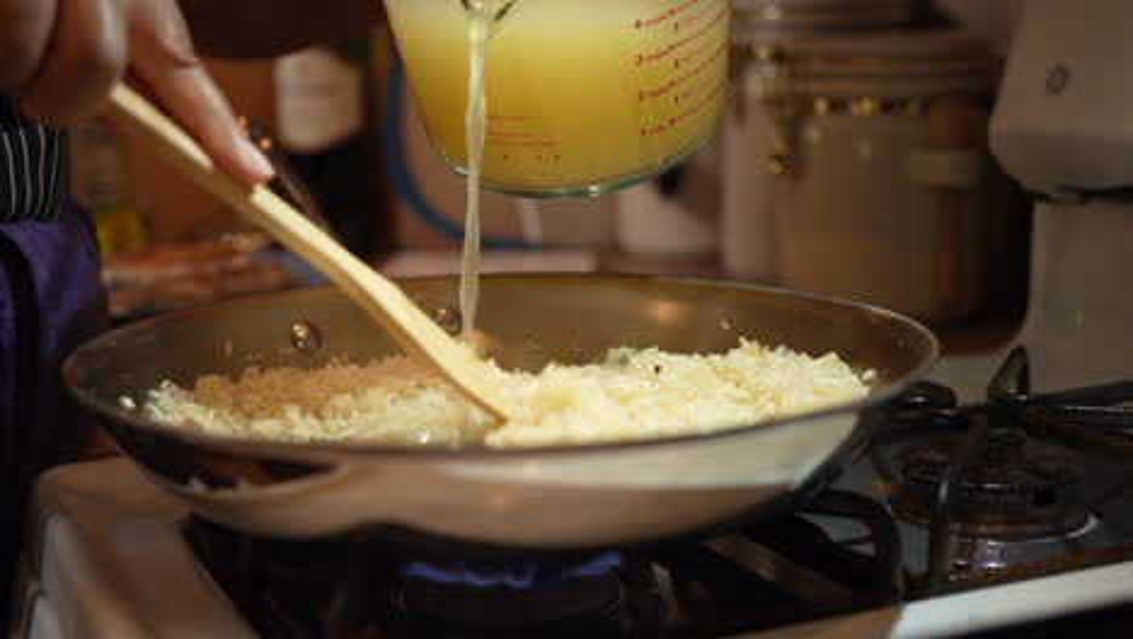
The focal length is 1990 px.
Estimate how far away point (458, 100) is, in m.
0.81
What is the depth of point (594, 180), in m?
0.81
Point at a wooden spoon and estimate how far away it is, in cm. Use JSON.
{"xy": [315, 252], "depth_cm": 75.4}
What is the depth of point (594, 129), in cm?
79.6
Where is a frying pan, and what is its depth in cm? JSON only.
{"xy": [499, 478], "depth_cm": 64.3}
